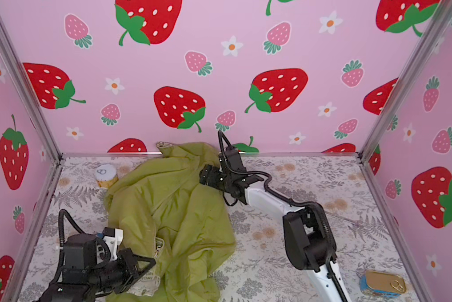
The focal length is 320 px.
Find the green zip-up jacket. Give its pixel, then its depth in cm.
(168, 206), 105.2 cm
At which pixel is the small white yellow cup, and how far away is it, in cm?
(105, 175), 111.2 cm
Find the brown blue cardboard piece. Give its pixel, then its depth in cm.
(384, 284), 88.0 cm
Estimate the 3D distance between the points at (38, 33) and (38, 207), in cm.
56.5
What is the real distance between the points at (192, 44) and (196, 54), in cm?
3.3
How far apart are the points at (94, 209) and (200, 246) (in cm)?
38.7
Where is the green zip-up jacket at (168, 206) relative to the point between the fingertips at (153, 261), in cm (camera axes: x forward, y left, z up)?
24.9, -1.9, 12.2
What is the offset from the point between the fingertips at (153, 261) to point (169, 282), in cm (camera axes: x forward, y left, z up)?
7.7, -3.5, -7.3
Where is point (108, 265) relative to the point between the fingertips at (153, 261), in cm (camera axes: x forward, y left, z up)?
-9.3, 8.6, 1.4
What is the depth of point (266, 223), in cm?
104.7
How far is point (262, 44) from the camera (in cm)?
95.3
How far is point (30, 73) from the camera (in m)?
1.01
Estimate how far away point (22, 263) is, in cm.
100.9
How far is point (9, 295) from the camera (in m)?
0.95
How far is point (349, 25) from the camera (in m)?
0.91
